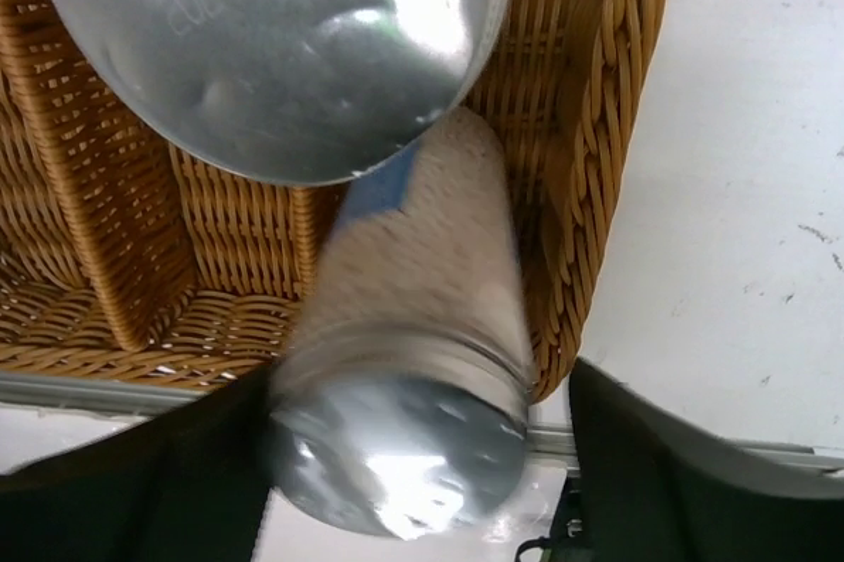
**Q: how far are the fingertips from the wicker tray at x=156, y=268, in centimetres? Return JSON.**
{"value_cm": 16.6}

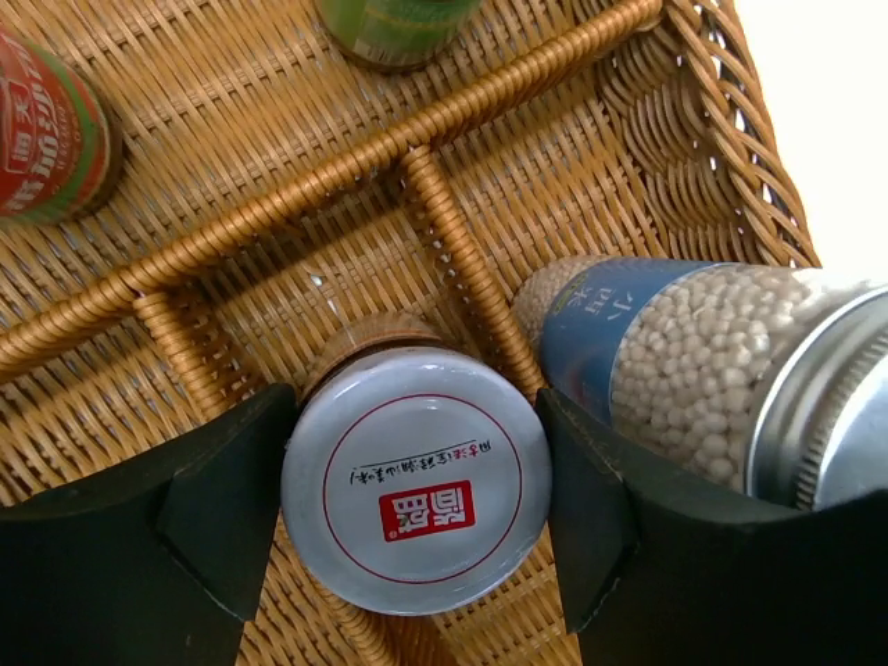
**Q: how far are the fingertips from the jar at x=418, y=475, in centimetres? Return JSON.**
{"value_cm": 3.5}

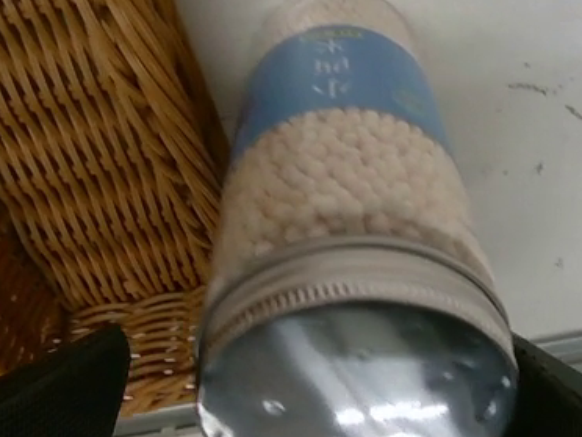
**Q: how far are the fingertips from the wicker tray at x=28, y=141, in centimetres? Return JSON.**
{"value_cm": 14.5}

